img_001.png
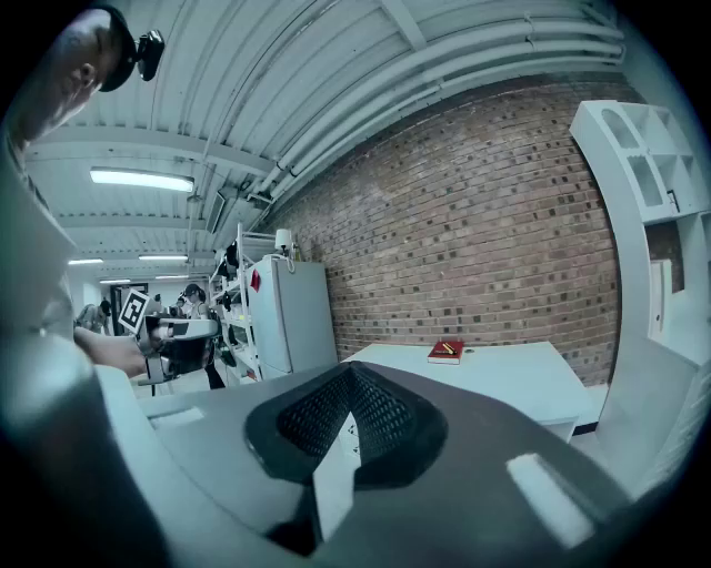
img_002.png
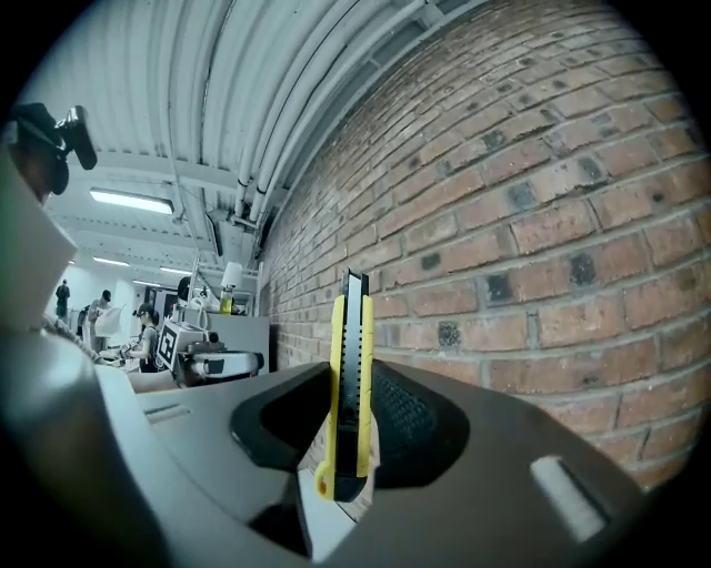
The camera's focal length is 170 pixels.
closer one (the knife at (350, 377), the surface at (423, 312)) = knife at (350, 377)
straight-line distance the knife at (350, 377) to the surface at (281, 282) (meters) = 1.07
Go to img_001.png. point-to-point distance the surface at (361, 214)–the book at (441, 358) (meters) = 1.19
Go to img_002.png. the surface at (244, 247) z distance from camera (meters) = 2.20
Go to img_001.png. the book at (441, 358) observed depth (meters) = 0.79
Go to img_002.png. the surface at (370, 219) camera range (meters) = 0.42
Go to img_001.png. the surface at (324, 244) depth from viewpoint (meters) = 1.64
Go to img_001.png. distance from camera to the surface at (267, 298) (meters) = 1.15
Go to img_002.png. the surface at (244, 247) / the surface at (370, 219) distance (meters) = 2.50
